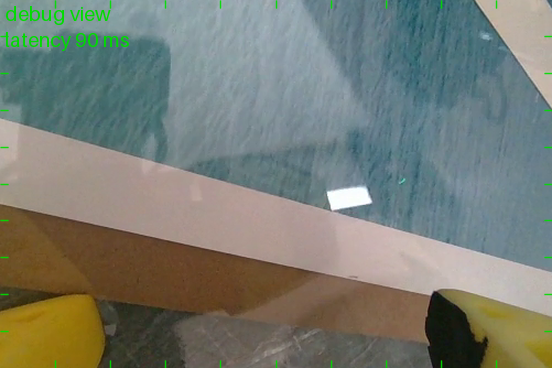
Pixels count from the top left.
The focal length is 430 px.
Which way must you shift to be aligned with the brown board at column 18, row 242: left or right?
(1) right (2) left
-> (2) left
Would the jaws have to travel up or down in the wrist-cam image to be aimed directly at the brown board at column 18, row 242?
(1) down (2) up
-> (2) up
